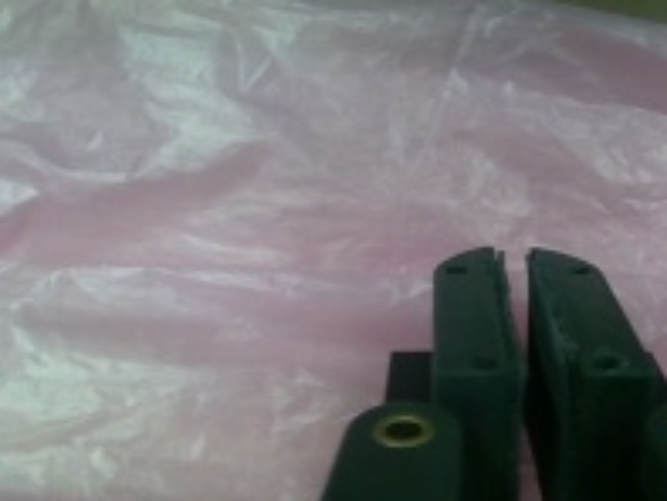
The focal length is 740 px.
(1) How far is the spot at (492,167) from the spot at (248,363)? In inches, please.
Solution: 1.9
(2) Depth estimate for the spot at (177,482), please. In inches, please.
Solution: 3.5
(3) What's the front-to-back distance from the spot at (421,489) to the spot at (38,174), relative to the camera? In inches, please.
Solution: 2.2
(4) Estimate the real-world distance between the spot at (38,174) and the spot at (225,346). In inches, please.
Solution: 1.7
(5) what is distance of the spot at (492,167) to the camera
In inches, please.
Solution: 4.4
